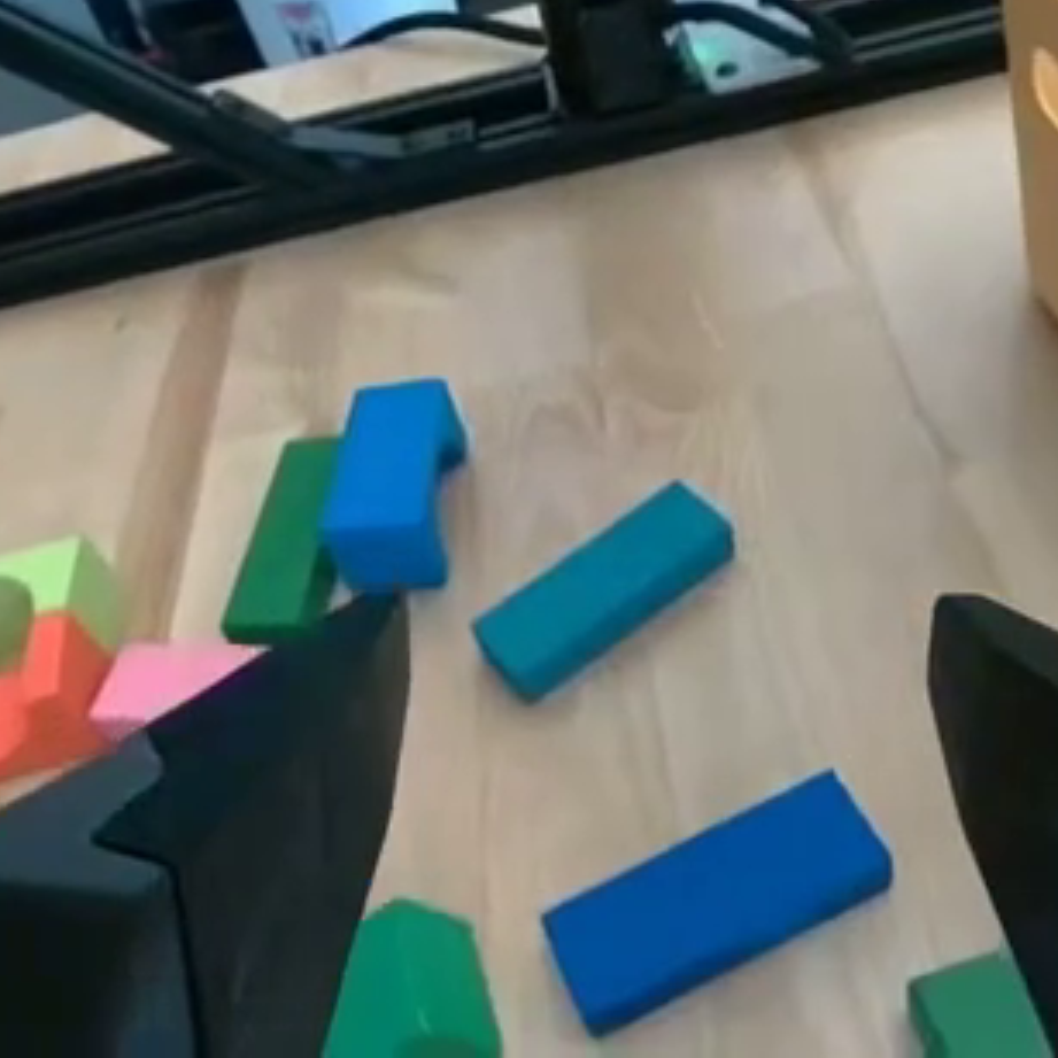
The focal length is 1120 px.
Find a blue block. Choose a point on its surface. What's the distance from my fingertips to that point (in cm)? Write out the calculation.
Where the fingertips would meet: at (676, 628), depth ≈ 10.9 cm
Blue block: at (784, 866), depth ≈ 23.5 cm
Ahead = object depth - fingertip depth = 23.5 - 10.9 = 12.6 cm
Right of the fingertips ≈ 3.5 cm
Down from the fingertips ≈ 7.2 cm
Straight-line distance = √(ahead² + right² + down²) = √(12.6² + 3.5² + 7.2²) = 14.9 cm
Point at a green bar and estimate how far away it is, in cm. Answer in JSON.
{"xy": [287, 577], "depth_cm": 32.0}
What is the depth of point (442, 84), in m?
0.513
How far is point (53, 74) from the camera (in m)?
0.432
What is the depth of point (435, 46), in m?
0.595
